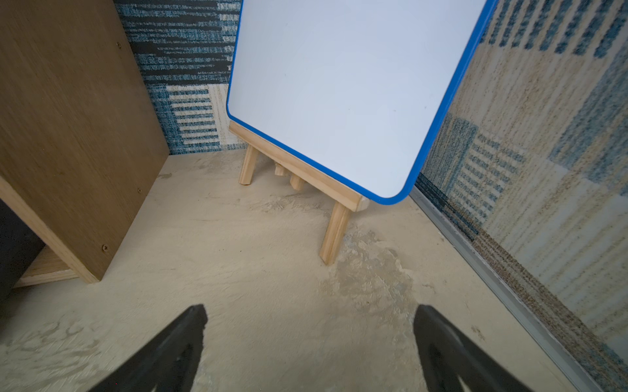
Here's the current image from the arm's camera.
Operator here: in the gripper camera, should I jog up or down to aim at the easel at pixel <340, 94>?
Up.
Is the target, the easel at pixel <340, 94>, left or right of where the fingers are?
Right.
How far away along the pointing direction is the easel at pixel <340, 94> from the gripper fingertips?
Roughly 163 millimeters.
